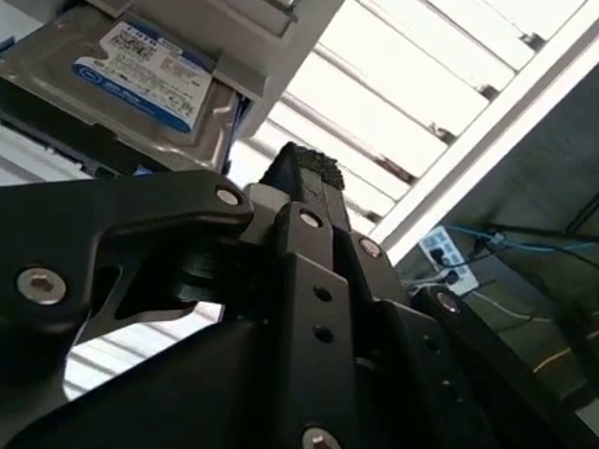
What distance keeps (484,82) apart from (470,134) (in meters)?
0.04

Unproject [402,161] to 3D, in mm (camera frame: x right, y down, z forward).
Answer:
(73, -45, 398)

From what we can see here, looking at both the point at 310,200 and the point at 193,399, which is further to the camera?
the point at 310,200

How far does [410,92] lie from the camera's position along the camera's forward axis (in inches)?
14.54

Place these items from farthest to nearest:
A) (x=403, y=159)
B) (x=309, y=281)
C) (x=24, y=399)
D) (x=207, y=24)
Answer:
(x=403, y=159)
(x=207, y=24)
(x=309, y=281)
(x=24, y=399)

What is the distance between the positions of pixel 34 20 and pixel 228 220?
30.7 centimetres

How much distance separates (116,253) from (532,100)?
0.35 meters

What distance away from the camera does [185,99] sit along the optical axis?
10.86 inches

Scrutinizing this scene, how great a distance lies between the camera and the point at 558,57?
356 millimetres

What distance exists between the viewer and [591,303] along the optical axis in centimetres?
152.3

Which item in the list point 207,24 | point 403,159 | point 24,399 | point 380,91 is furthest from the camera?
point 403,159

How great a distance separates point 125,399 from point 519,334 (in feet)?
5.61

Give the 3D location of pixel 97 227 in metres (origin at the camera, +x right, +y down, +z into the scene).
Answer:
(-0.032, 0.000, 0.086)

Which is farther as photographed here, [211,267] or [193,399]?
[211,267]

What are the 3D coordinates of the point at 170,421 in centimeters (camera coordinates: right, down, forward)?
(-1.6, 2.4, 6.6)

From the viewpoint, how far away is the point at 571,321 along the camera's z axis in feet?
5.03

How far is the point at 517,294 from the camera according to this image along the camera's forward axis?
1521 millimetres

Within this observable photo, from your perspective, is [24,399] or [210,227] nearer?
[24,399]

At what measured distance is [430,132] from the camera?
386 mm

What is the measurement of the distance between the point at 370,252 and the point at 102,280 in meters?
0.06

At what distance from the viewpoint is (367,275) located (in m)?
0.12

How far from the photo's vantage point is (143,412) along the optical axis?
0.07 metres

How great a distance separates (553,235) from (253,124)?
112.1cm
